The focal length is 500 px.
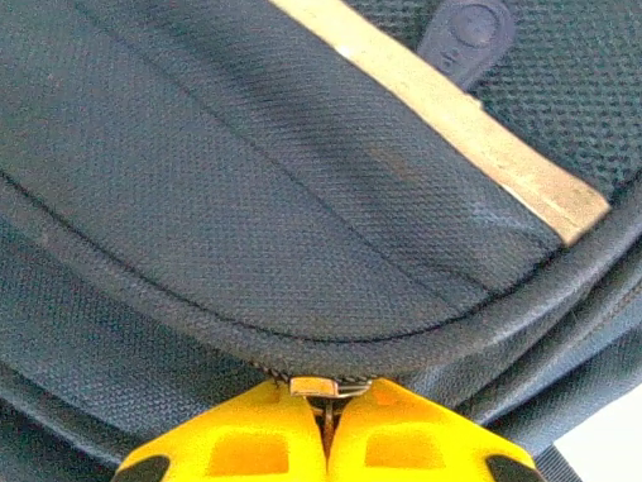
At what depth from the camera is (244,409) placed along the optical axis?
7.7 centimetres

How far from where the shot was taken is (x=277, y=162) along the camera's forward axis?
8.8cm

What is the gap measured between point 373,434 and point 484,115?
0.055m

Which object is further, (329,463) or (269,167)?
(269,167)

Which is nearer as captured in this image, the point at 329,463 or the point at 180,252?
the point at 329,463

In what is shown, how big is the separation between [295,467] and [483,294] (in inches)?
1.60

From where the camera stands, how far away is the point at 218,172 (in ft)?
0.289

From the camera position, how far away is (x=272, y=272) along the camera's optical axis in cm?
8.5

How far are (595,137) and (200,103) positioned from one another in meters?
0.069

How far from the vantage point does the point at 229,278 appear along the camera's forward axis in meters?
0.085

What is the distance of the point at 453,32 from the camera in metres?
0.085

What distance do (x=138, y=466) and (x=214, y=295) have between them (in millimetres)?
29

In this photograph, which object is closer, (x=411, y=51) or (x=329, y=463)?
(x=329, y=463)

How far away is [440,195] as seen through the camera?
0.082m

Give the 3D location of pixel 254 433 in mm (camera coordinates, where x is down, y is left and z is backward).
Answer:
(27, 9, -72)

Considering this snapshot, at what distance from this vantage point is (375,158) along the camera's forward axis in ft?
0.275

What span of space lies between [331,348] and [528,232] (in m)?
0.038

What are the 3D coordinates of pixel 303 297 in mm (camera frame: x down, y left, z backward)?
(9, 3, -84)

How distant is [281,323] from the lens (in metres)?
0.082

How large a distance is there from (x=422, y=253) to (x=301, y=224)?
21mm

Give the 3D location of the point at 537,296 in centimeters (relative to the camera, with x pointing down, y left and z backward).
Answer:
(0.9, -3.5, -8.0)
